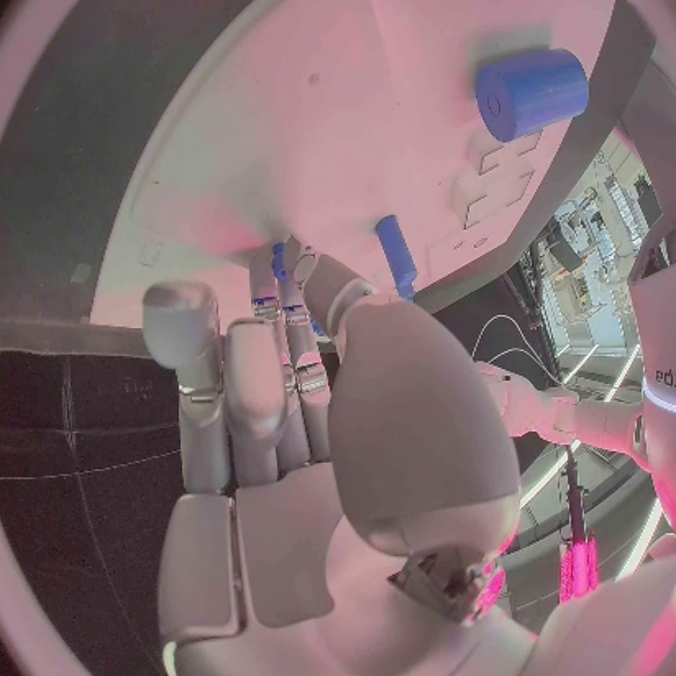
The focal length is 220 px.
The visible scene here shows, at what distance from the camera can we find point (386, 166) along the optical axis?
0.366 ft

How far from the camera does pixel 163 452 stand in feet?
1.739

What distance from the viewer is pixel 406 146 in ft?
0.334

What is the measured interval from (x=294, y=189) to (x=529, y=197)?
0.290 metres

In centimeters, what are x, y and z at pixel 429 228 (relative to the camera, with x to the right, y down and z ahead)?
(8.6, -8.3, 19.0)

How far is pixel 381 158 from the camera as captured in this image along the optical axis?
0.345 ft

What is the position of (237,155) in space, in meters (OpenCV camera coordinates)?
(-0.042, -0.059, 0.073)

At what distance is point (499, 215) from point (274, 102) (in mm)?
274

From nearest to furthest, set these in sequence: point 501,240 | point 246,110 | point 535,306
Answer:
point 246,110
point 501,240
point 535,306

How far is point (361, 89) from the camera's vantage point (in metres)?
0.069

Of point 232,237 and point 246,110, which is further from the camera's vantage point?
point 232,237

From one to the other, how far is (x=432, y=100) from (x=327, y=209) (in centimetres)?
7.7

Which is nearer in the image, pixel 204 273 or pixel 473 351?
pixel 204 273

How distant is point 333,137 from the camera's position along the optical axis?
0.085 m

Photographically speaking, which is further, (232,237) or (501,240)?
(501,240)

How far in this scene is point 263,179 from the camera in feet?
0.299

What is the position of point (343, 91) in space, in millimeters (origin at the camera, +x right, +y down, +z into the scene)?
(1, -79, 67)

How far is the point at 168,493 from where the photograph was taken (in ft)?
1.618

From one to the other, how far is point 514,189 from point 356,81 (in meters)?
0.158

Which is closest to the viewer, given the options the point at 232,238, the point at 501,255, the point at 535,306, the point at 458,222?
the point at 232,238

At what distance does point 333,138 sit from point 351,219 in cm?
5.8

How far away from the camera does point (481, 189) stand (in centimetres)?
13.0

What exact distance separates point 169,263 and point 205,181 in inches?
2.50
